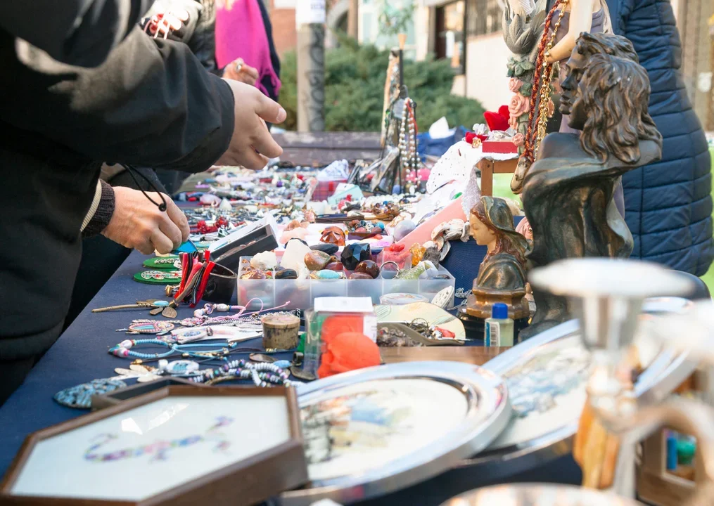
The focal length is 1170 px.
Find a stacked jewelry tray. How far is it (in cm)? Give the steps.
Position in the image: (334, 288)
Endpoints: (238, 290), (454, 284)
Span in the image = √((454 − 238)² + (290 − 284)²) = 216 px
Real span ≈ 29.3 cm
Distance = focal length × real span / span in the image = 1170 × 29.3 / 216 = 158.7 cm
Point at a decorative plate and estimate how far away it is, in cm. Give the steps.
Position in the image: (563, 393)
Endpoints: (460, 466), (676, 310)
Span in the image = √((676 − 460)² + (466 − 310)²) = 266 px
Real span ≈ 23.0 cm
Distance = focal length × real span / span in the image = 1170 × 23.0 / 266 = 101.2 cm
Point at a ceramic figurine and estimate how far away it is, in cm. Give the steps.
Position in the image: (589, 164)
Endpoints: (544, 329), (623, 38)
Span in the image = √((623 − 544)² + (329 − 38)²) = 302 px
Real span ≈ 33.8 cm
Distance = focal length × real span / span in the image = 1170 × 33.8 / 302 = 130.9 cm
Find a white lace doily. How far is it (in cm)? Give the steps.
Position in the image: (463, 171)
Endpoints: (426, 190), (513, 152)
Span in the image = √((513 − 426)² + (190 − 152)²) = 95 px
Real span ≈ 18.7 cm
Distance = focal length × real span / span in the image = 1170 × 18.7 / 95 = 230.3 cm
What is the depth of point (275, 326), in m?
1.37
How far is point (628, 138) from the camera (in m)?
1.26
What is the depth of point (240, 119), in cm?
128.7
